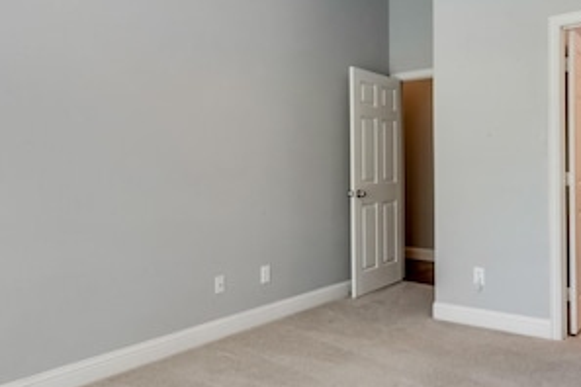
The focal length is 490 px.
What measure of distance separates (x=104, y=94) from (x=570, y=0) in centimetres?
283

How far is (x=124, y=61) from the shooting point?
2.96 meters

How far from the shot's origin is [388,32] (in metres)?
4.71

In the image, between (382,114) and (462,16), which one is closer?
(462,16)

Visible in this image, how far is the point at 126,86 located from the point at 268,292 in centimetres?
173

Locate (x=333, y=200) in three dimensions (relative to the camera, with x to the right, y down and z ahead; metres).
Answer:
(0.41, 0.05, 4.22)

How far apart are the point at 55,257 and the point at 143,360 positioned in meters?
0.80

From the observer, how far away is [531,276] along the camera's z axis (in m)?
3.04

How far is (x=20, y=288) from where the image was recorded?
2687 mm

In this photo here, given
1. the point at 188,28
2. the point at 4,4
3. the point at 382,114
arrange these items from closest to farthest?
the point at 4,4 < the point at 188,28 < the point at 382,114

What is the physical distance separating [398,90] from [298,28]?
1.26 meters

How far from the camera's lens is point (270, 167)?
3753mm

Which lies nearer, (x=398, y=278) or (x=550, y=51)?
(x=550, y=51)

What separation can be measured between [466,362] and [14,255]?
7.86ft

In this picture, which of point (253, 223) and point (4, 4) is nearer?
point (4, 4)

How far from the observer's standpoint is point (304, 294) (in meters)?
3.99

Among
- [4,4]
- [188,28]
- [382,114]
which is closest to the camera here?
[4,4]

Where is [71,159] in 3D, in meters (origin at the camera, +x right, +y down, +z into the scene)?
(-1.10, -0.19, 2.81)

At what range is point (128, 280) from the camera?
10.0ft

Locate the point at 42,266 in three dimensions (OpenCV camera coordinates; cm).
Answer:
(-119, 35, 275)

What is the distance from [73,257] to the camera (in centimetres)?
285

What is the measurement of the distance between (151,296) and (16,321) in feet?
2.22

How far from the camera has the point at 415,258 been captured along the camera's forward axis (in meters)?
5.93
